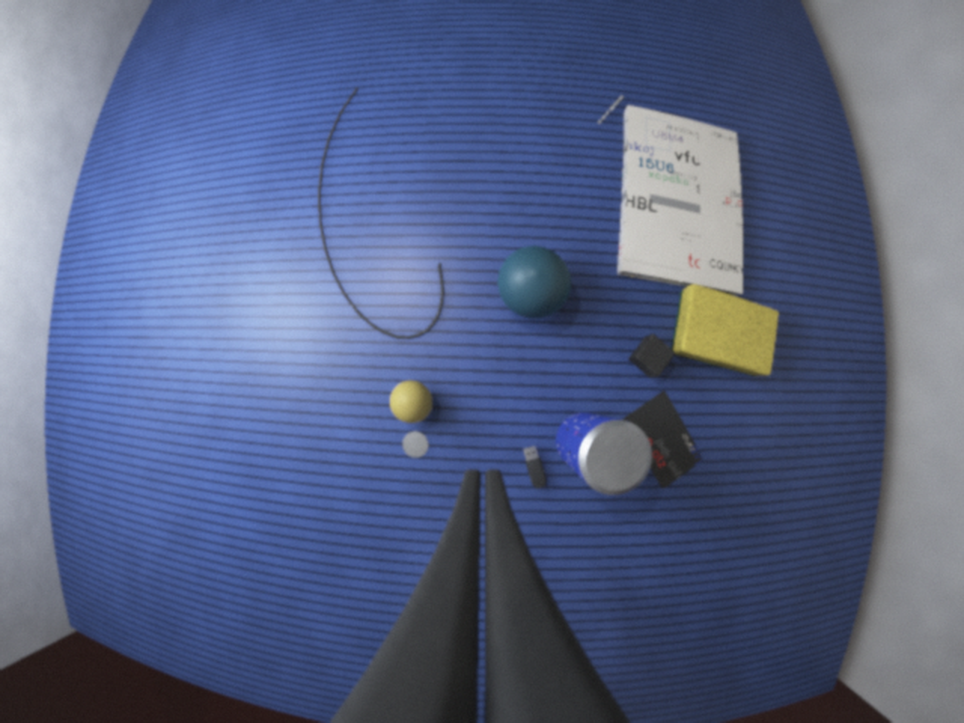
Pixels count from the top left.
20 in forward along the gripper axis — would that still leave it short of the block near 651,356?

No

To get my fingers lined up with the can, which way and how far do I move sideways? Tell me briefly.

Estimate: 3 in right.

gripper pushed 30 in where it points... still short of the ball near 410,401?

No

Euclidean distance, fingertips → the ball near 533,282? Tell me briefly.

Looks like 11 in.

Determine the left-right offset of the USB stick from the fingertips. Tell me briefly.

Best guess: 2 in right.

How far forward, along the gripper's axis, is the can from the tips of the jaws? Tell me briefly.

7 in in the pointing direction.

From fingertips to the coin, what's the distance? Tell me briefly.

Something like 13 in.

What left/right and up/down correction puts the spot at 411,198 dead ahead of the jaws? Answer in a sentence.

Slide 3 in left and 3 in up.

